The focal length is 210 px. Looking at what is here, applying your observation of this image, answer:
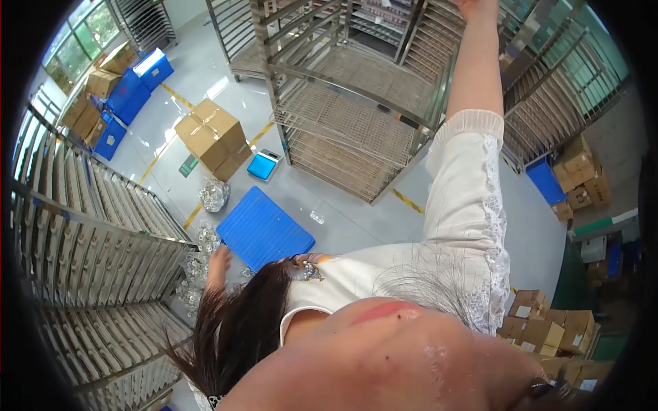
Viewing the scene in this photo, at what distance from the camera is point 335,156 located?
3.737 feet

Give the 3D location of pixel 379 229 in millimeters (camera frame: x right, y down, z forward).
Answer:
(296, 173, 1353)

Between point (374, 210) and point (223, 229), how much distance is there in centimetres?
95.0

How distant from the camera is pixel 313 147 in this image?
117.1 cm

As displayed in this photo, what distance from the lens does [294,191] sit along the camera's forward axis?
1.41 metres

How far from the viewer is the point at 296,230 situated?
1.16 metres

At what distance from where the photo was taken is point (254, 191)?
1174 mm

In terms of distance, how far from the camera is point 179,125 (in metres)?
1.03

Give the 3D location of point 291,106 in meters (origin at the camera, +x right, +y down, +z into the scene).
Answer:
(-0.174, -0.394, 0.793)

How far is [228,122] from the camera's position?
1.06m

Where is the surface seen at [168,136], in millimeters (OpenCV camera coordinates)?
(-2093, -848, 1964)

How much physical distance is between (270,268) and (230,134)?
109.4cm

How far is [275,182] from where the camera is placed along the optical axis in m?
1.41

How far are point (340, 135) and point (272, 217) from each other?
2.066ft

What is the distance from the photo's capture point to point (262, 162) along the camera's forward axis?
4.569ft

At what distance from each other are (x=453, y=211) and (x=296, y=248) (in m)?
1.03
